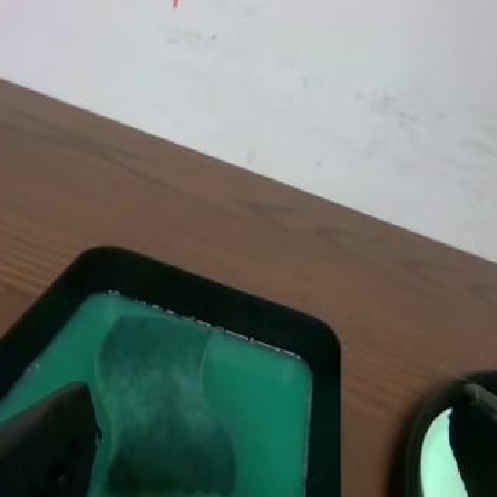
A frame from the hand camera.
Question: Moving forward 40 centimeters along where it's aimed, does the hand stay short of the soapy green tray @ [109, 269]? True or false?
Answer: false

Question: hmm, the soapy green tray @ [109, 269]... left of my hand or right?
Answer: left

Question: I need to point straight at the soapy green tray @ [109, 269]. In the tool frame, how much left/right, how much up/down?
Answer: left 11.7 centimeters, then down 8.1 centimeters

